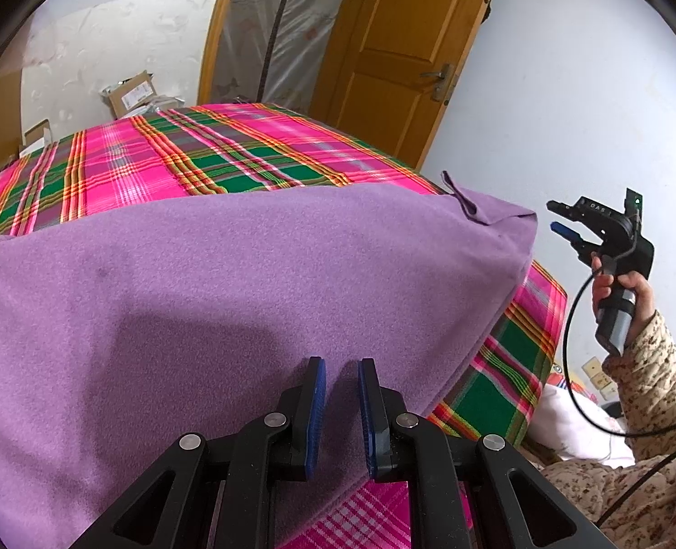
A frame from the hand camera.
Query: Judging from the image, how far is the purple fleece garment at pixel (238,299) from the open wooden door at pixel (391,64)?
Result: about 145.9 centimeters
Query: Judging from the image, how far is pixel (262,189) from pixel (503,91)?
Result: about 131.1 centimeters
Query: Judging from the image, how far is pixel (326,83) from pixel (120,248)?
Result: about 184.7 centimeters
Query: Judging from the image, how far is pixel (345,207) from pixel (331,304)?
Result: about 9.3 centimeters
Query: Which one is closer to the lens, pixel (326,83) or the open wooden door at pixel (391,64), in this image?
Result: the open wooden door at pixel (391,64)
